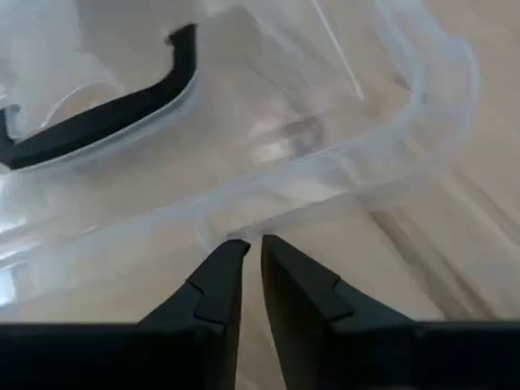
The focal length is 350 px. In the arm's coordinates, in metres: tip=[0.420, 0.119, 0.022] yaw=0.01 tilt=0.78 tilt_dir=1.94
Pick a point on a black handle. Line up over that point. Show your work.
Black handle: pixel (140, 103)
Where the gripper would land: (270, 270)
Error right in the image ≈ -0.056 m
Error up in the image ≈ 0.079 m
Image right, in the arm's axes = (cos(yaw), sin(yaw)) = (cos(0.01), sin(0.01)) = (1.000, 0.010)
Image up, in the arm's axes = (-sin(yaw), cos(yaw)) = (-0.010, 1.000)
Move = error right × image right + error up × image up = -0.056 × (1.000, 0.010) + 0.079 × (-0.010, 1.000) = (-0.057, 0.078) m
New position = tip + move = (0.420, 0.119) + (-0.057, 0.078) = (0.363, 0.197) m
Length of the move = √((-0.057)² + 0.078²) = 0.097 m
Lined up already (within 0.02 m)? 0.097 ≥ 0.02, so no
